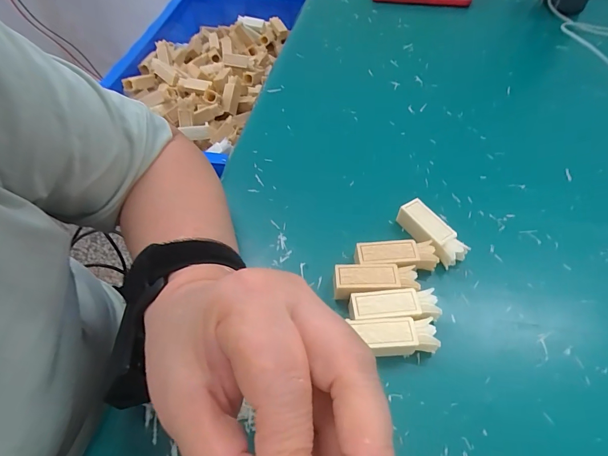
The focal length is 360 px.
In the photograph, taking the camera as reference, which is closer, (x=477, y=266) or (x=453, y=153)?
(x=477, y=266)

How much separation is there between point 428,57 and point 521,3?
0.982 feet

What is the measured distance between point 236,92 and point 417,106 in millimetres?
302

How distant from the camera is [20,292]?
7.38 inches

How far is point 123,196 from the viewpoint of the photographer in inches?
9.94

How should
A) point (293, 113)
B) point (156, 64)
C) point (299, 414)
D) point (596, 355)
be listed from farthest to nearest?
point (156, 64), point (293, 113), point (596, 355), point (299, 414)

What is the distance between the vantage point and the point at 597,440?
21.6 cm

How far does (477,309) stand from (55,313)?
28.3 cm

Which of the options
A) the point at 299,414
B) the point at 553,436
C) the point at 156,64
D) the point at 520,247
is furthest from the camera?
the point at 156,64

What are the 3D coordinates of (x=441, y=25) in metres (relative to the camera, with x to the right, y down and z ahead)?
(0.223, -0.329, 0.579)

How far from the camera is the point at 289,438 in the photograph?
0.320 ft

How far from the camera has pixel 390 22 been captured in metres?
0.576

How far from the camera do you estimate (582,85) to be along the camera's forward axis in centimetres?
45.8

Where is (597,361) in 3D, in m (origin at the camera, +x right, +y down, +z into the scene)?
(0.201, 0.091, 0.244)

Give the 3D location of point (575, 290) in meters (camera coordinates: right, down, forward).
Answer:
(0.210, 0.049, 0.276)

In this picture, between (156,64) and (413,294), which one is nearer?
(413,294)

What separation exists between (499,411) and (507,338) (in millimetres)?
52

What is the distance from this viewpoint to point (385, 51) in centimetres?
51.4

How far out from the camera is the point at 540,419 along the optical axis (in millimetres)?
223

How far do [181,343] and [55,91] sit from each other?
0.560 feet

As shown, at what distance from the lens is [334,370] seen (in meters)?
0.110

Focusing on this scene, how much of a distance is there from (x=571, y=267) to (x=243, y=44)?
0.721 m

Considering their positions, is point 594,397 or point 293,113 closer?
point 594,397
